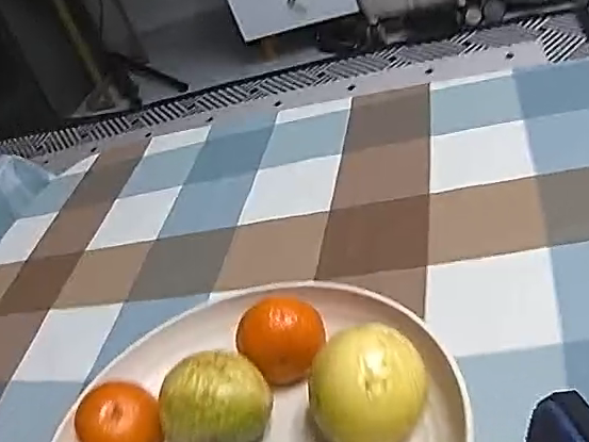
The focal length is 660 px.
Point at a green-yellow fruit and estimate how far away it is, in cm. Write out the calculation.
Pixel: (367, 387)
Edges: (322, 434), (412, 344)
Apparent size = √((412 − 322)² + (434 − 344)²) = 127 px
Physical size ≈ 4.9 cm
Distance = focal length × physical size / apparent size = 660 × 4.9 / 127 = 25.5 cm
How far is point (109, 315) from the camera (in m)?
0.413
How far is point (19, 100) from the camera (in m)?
2.095
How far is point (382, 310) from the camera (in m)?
0.293
